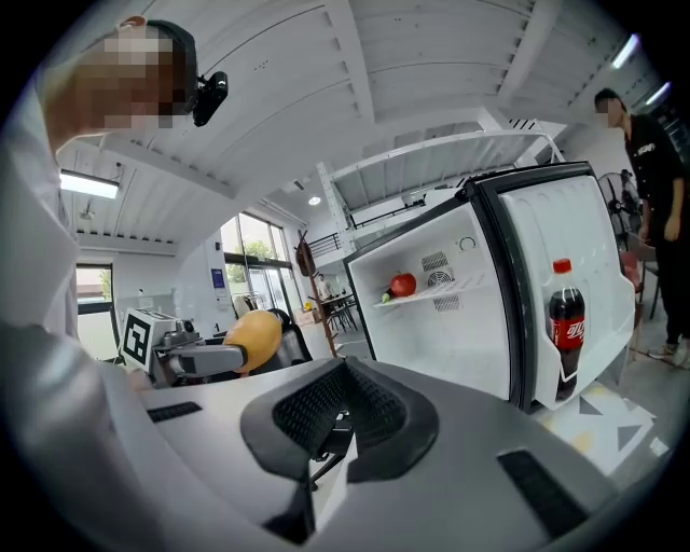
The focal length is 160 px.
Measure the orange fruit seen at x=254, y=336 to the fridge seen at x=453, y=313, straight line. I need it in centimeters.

55.8

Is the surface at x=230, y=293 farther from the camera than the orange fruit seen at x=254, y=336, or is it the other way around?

surface at x=230, y=293

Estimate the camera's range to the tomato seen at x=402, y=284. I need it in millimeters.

473

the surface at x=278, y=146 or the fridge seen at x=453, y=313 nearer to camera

fridge seen at x=453, y=313

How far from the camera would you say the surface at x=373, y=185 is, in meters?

1.152

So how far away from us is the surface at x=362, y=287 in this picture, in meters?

0.530

